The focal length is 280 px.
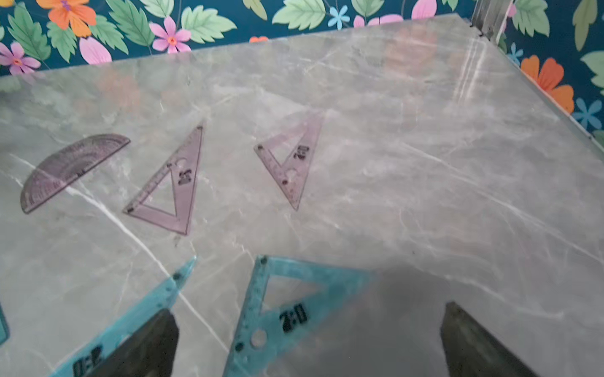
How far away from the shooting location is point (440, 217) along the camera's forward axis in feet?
0.69

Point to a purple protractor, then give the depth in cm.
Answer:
[72,168], 28.1 cm

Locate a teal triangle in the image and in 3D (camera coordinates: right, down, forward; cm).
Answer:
(278,311), at (-1.5, 7.2, 18.5)

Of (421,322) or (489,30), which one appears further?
(489,30)

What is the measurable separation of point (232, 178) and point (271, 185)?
0.04m

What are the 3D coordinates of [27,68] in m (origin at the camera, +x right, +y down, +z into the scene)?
(-0.425, -0.175, 0.422)

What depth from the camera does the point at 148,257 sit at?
0.22m

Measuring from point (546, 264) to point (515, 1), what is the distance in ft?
1.14

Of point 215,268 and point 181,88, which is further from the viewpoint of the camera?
point 181,88

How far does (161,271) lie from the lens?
0.21 metres

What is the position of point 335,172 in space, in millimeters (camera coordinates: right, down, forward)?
(29, -14, 245)

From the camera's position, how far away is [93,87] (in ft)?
1.23

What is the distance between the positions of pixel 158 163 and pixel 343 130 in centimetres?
18.2

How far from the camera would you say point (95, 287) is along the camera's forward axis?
8.12 inches

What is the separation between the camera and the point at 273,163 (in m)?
0.26

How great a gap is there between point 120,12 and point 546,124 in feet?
1.70

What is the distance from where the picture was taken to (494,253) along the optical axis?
19.3 centimetres

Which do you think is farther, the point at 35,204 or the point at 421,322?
the point at 35,204

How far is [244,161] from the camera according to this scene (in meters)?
0.26
